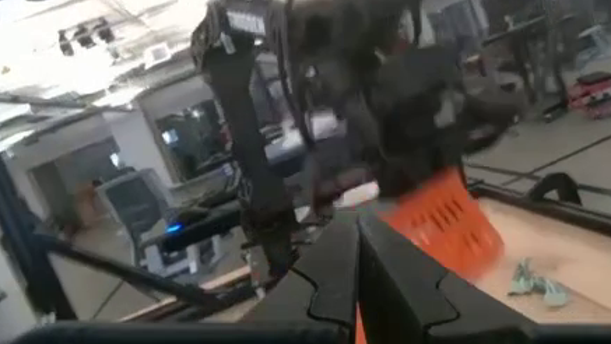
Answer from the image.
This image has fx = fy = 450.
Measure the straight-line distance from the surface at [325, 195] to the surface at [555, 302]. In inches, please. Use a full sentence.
The straight-line distance between the surface at [325, 195] and the surface at [555, 302] is 10.8 inches.
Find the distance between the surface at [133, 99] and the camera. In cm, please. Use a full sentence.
The distance from the camera to the surface at [133, 99] is 417.1 centimetres.
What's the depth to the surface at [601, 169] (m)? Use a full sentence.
The camera sees the surface at [601, 169] at a depth of 2.842 metres.
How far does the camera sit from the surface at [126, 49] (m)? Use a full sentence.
The depth of the surface at [126, 49] is 4.131 metres.
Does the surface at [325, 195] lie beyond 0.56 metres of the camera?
No
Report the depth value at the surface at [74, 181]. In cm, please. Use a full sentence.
Looking through the camera, the surface at [74, 181] is about 412.4 centimetres away.
